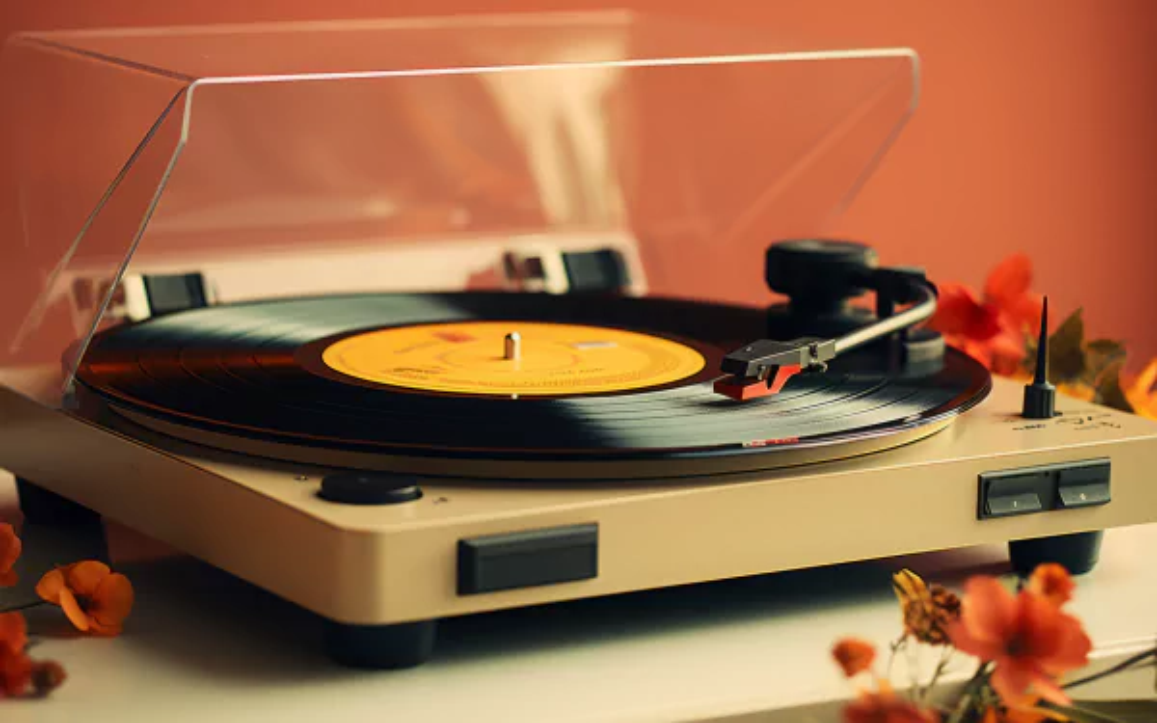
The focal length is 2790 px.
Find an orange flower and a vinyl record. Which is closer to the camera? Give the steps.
Orange flower: pixel (1021, 641), depth ≈ 71.6 cm
Vinyl record: pixel (502, 394), depth ≈ 89.8 cm
Depths: 71.6 < 89.8
Answer: orange flower
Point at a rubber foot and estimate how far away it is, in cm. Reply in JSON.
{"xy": [380, 644], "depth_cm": 80.4}
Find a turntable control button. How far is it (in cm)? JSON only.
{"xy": [369, 488], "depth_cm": 78.9}
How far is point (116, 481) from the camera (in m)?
0.880
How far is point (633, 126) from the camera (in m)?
1.220
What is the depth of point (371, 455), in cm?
81.8
